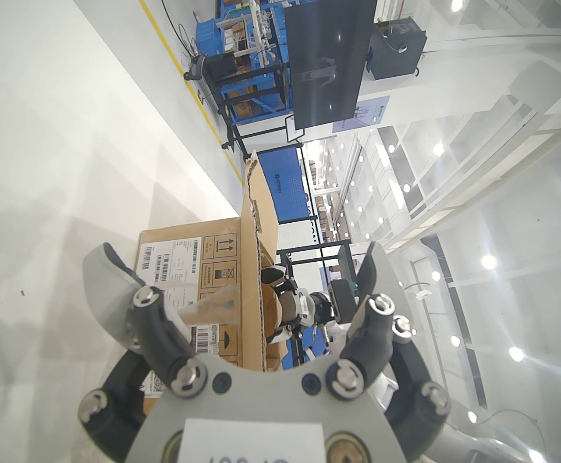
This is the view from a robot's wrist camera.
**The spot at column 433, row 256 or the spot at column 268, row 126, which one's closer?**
spot at column 268, row 126

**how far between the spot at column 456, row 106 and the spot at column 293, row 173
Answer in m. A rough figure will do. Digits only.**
2.8

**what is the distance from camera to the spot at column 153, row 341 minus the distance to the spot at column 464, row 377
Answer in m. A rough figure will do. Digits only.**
-4.1

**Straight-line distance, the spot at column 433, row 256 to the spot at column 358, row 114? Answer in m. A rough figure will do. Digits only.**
3.8

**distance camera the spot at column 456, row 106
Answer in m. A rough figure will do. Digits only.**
3.1

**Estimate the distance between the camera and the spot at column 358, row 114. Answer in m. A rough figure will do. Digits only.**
3.2

